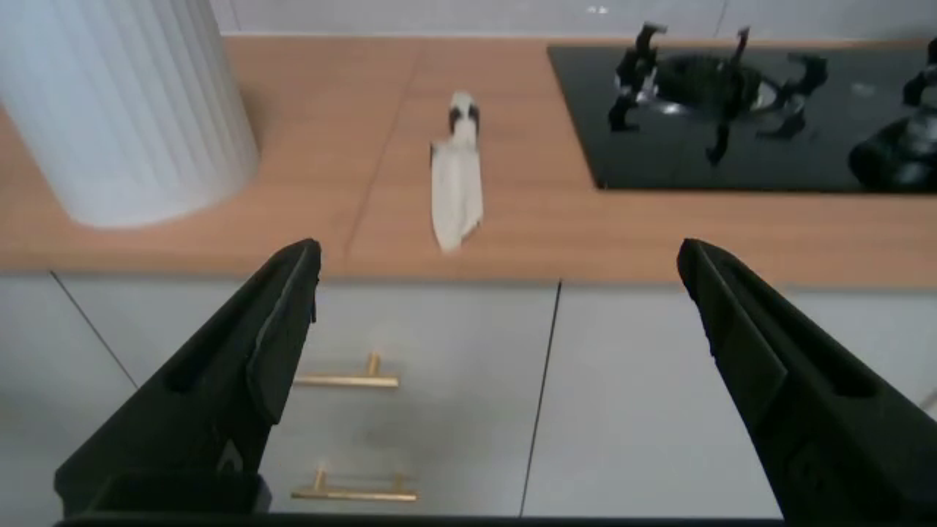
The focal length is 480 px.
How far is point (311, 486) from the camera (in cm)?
64.8
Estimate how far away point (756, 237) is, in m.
0.36
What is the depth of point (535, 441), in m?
0.56
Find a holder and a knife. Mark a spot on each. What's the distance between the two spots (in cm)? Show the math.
Holder: at (126, 101), depth ≈ 30.9 cm
Knife: at (457, 185), depth ≈ 38.8 cm
Difference in the image plane ≈ 21.8 cm
Depth difference = 38.8 - 30.9 = 7.9 cm
Total distance = sqrt(difference in the image plane^2 + depth difference^2) = sqrt(21.8^2 + 7.9^2) = 23.2 cm
